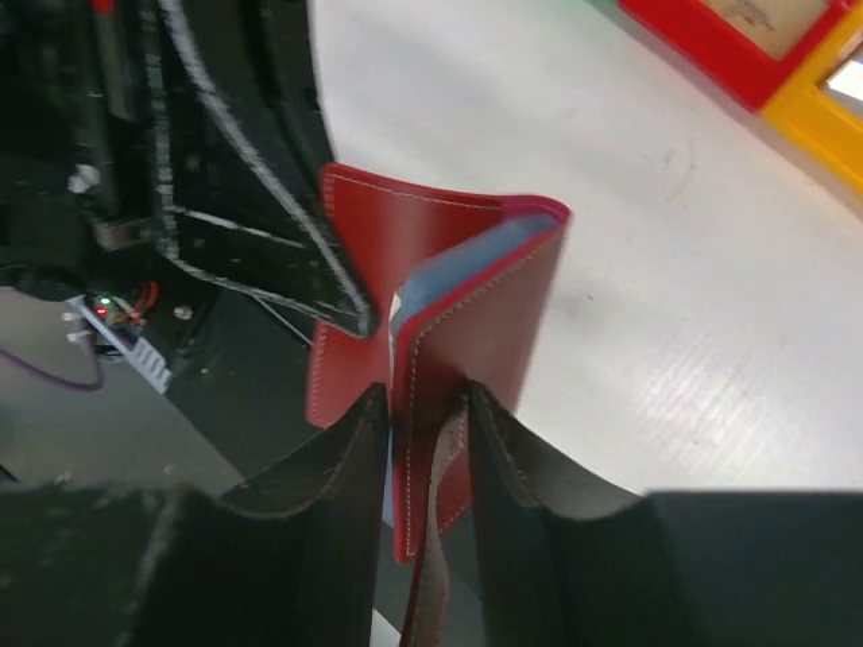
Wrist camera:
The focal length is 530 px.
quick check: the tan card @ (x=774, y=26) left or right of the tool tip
right
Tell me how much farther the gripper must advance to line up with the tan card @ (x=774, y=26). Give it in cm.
around 28.2 centimeters
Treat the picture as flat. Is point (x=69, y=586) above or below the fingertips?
below
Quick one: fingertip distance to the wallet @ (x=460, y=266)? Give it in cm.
around 3.8 centimeters
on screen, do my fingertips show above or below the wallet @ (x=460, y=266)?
below
